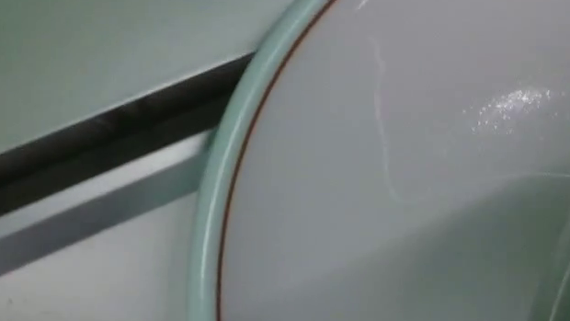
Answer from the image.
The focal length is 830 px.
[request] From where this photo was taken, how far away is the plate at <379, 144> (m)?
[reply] I'd say 0.165 m.
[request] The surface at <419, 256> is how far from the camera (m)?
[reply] Maybe 0.165 m.
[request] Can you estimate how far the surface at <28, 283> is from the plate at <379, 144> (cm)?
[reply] About 7.2 cm apart.
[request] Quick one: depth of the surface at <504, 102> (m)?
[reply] 0.176 m, roughly.
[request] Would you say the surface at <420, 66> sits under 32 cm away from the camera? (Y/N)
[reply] Y.
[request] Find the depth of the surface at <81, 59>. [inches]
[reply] The surface at <81, 59> sits about 6.3 in away.
